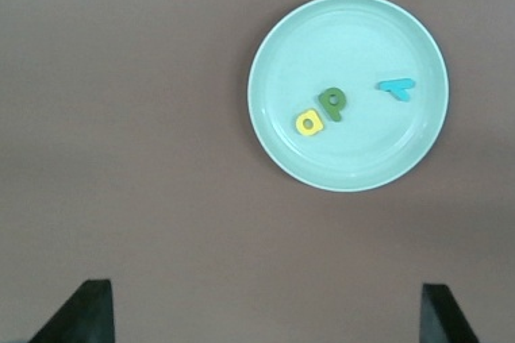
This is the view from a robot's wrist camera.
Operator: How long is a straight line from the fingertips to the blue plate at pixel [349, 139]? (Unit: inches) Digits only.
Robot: 15
